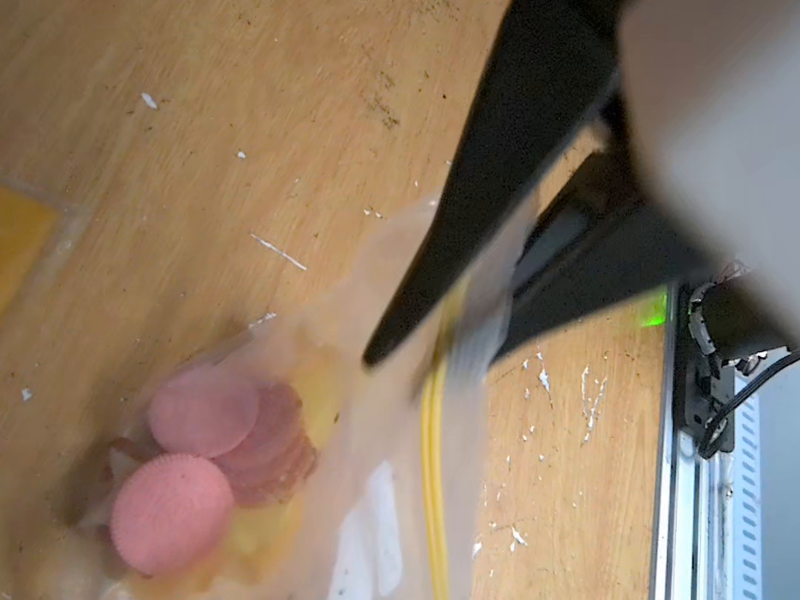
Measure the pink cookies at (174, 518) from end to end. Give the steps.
Actual span ≈ 4.0 cm
Opposite edges: (134, 473), (206, 554)
Span in pixels = sqrt((206 - 134)^2 + (554 - 473)^2) = 108 px
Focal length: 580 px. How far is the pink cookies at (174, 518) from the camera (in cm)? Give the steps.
Distance from the camera = focal length * actual span / span in pixels = 580 * 4.0 / 108 = 21.5 cm
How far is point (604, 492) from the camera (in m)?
0.398
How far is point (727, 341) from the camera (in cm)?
47.1
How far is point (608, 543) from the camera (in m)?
0.388
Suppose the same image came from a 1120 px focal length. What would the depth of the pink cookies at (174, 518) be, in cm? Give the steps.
Distance from the camera = focal length * actual span / span in pixels = 1120 * 4.0 / 108 = 41.5 cm
